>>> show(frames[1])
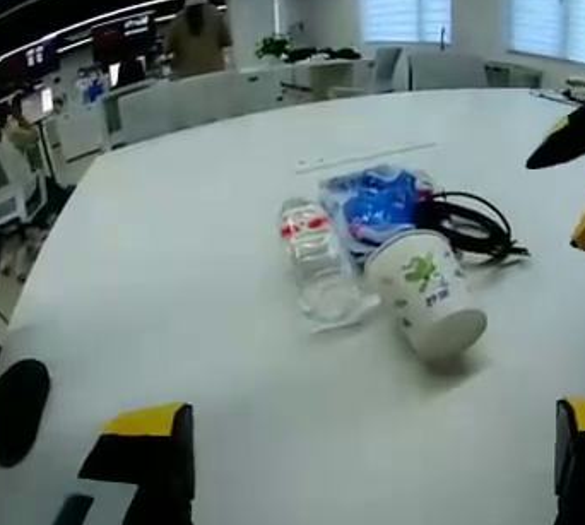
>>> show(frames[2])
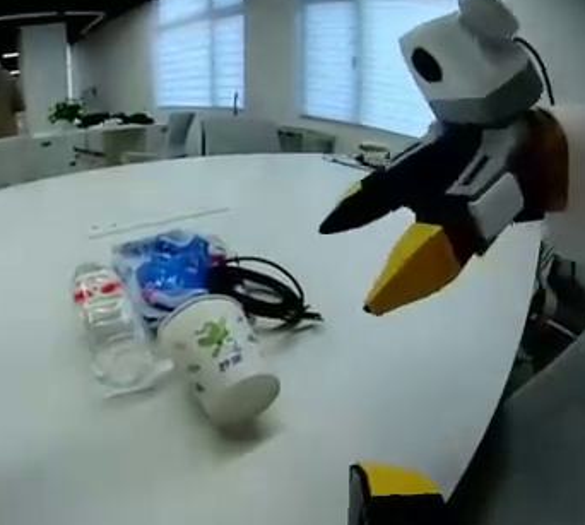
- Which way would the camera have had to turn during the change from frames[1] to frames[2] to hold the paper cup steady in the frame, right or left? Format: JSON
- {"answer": "left"}
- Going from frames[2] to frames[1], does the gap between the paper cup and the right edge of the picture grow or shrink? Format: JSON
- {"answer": "shrink"}
